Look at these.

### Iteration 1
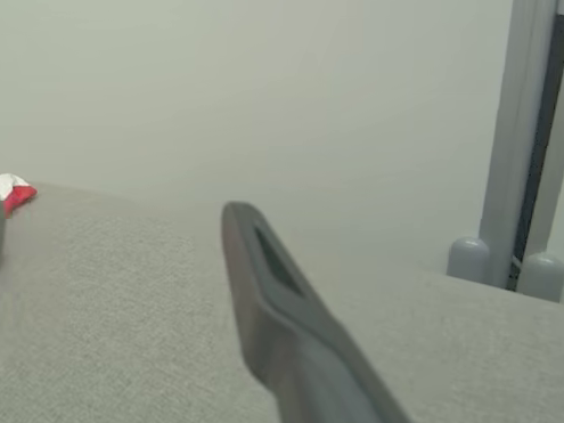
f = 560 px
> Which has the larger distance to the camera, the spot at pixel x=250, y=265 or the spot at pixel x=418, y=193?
The spot at pixel x=418, y=193 is deeper.
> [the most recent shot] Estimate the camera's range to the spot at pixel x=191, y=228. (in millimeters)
492 mm from the camera.

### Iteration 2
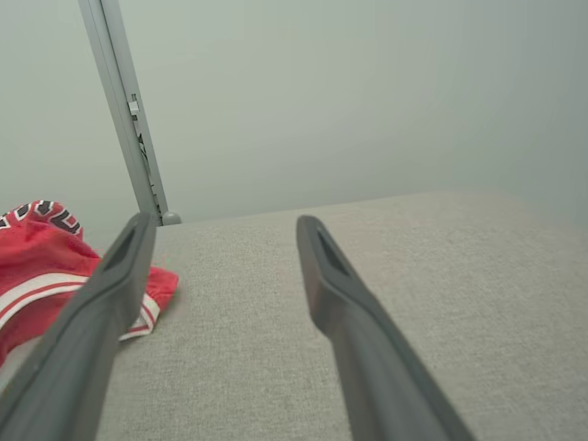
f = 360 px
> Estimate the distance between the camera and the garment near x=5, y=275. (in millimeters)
219 mm or so.
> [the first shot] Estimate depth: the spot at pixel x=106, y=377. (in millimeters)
Somewhere near 303 mm.
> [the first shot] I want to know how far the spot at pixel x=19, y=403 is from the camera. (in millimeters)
280 mm, roughly.

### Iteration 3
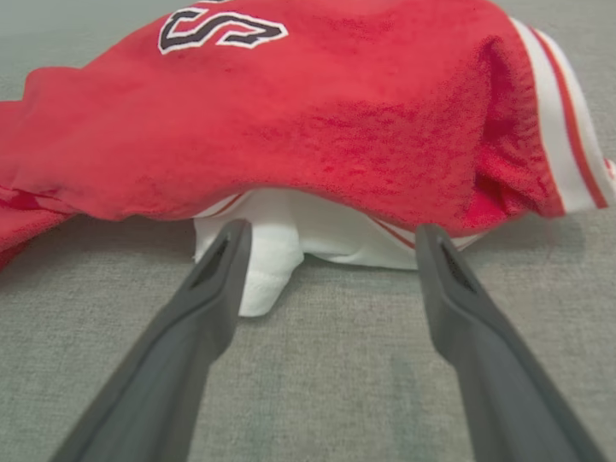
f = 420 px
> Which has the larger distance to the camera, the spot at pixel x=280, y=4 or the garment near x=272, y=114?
It would be the spot at pixel x=280, y=4.
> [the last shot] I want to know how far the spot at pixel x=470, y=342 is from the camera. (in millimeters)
75 mm, roughly.
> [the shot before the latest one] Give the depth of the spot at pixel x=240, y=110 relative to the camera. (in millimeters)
693 mm from the camera.
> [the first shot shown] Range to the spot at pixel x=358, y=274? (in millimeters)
434 mm or so.
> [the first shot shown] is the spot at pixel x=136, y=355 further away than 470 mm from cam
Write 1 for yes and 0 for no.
0
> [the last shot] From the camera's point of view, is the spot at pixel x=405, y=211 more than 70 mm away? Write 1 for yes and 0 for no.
1
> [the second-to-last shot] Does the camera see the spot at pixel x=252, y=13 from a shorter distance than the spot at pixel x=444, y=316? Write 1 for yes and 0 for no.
0
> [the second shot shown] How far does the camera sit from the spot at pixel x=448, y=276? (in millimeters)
339 mm.
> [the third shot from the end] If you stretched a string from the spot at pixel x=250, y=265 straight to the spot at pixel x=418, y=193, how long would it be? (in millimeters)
666 mm or so.
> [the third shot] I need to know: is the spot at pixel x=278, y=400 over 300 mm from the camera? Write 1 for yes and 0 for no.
0
